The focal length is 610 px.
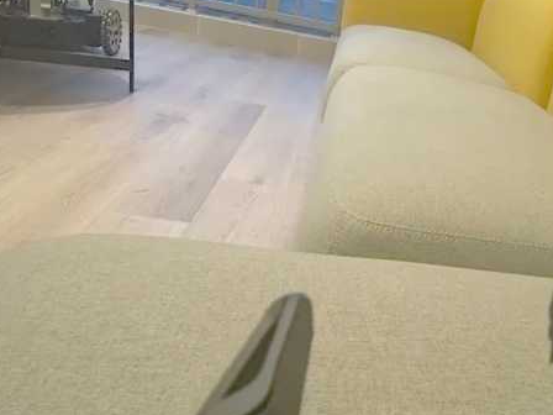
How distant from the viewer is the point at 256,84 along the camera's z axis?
9.746 feet

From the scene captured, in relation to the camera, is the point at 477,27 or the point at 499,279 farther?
the point at 477,27

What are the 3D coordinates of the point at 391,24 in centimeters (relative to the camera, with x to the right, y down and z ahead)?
(55.2, -87.9, 292.1)

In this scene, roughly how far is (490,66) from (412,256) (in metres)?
1.88

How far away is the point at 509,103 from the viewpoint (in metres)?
1.41

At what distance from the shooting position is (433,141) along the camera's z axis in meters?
0.93

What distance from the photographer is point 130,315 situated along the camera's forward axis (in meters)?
0.40

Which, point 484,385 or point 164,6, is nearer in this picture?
point 484,385

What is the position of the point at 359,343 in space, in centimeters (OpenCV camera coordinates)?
(5.1, 8.5, 37.2)

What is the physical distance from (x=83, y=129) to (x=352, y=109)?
3.610 feet

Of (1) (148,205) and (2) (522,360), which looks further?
(1) (148,205)

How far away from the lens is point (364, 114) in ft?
3.60

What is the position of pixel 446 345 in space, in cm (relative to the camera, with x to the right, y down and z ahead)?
(10.8, 8.9, 37.4)

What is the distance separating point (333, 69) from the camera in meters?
1.92

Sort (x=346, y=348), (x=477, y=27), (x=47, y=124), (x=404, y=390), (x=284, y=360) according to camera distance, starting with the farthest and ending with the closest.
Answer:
(x=477, y=27) > (x=47, y=124) > (x=346, y=348) > (x=404, y=390) > (x=284, y=360)

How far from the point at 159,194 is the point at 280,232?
329 millimetres

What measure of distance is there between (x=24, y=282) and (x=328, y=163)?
513 millimetres

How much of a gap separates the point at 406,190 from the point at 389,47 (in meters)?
1.48

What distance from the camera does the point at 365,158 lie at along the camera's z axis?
2.757ft

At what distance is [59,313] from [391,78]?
3.911 feet

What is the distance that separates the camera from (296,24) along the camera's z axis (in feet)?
13.53

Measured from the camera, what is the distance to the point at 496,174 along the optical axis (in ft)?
2.62

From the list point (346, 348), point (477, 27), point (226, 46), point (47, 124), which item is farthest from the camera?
point (226, 46)
